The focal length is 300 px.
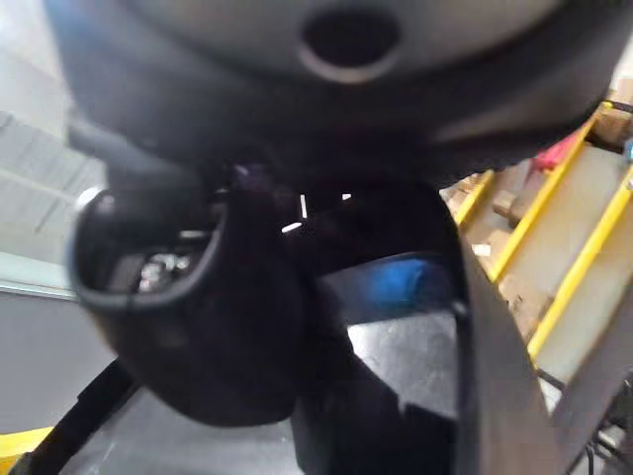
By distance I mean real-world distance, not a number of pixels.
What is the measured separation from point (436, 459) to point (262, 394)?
0.04m

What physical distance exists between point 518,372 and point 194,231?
0.278 ft

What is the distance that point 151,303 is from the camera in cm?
5.1

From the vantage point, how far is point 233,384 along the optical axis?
0.211 feet

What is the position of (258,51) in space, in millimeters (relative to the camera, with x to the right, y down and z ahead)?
(-10, -30, 47)

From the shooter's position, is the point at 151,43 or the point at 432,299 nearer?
the point at 151,43

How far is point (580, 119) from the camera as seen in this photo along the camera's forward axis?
0.06m

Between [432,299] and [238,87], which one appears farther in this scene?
[432,299]

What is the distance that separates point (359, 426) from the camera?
0.07 metres

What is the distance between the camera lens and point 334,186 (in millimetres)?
70

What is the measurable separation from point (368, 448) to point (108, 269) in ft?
0.22

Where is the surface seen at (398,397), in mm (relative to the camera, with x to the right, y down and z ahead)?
(17, 35, 68)

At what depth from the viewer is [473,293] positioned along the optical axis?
68mm

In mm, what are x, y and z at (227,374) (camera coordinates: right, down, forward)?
(-20, 27, 62)

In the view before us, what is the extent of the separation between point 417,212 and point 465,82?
0.03m

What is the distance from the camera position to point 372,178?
67mm

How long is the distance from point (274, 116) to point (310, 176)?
0.01 m

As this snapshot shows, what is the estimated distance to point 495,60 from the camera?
0.05 metres

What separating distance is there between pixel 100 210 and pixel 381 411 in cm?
7.3

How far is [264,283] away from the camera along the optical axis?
0.06m

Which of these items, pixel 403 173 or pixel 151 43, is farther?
pixel 403 173
